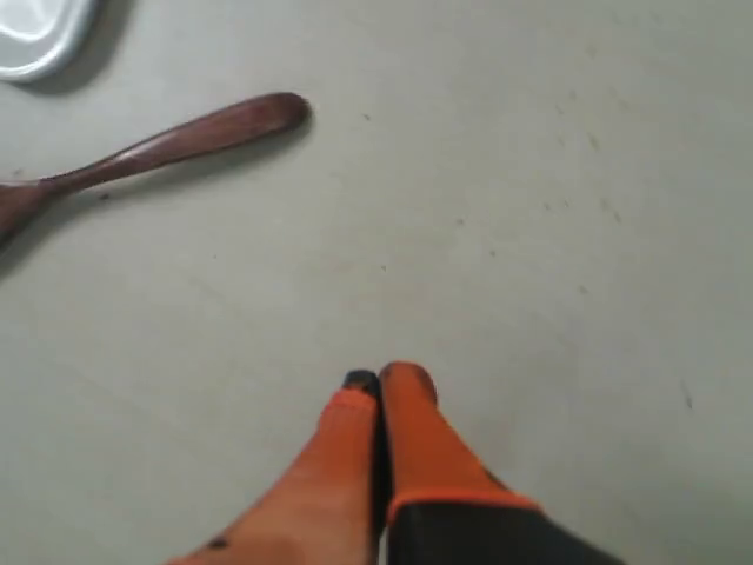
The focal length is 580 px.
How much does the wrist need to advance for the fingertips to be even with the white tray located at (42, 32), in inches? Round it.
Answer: Something like 6 in.
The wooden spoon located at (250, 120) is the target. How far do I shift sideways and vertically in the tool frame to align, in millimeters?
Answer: The gripper should go 46 mm to the left and 47 mm up.
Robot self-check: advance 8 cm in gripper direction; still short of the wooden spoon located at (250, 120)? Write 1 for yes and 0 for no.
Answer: 1
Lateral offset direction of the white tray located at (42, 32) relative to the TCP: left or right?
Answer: left
